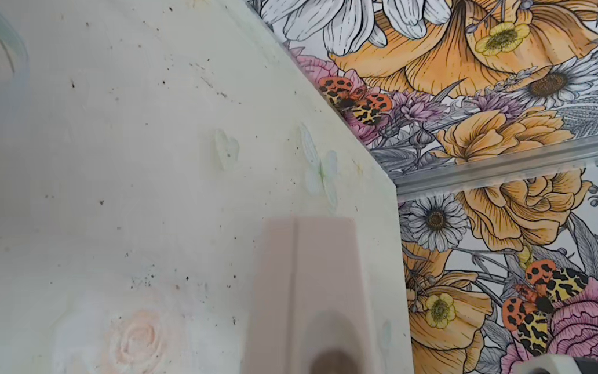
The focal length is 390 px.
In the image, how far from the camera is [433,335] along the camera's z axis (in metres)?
0.765

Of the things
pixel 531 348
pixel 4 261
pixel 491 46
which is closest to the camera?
pixel 4 261

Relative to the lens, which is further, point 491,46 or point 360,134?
point 360,134

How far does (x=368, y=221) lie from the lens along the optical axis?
2.040 feet

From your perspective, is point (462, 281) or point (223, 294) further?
point (462, 281)

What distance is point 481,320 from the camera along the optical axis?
729 mm

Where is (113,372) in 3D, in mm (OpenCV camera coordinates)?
(-100, 92, 226)

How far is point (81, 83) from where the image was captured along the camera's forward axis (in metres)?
0.233

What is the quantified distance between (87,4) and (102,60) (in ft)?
0.115

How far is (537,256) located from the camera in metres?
0.713

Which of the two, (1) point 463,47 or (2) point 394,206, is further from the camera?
(2) point 394,206

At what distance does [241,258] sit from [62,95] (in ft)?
0.576

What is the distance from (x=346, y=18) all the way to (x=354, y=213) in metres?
0.254

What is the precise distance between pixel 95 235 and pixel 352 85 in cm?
44.1

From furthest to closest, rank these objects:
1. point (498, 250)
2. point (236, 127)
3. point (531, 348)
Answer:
point (498, 250)
point (531, 348)
point (236, 127)

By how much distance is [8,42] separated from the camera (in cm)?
20.1

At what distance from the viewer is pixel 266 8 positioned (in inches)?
18.07

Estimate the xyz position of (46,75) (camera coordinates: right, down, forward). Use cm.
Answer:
(-13.9, -5.8, 21.5)

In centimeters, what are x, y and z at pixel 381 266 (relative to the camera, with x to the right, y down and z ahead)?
(13.3, 11.5, 63.6)

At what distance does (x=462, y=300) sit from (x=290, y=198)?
0.500 metres

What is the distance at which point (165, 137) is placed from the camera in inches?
11.19

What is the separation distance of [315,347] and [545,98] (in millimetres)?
675

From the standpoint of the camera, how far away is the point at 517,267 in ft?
2.377
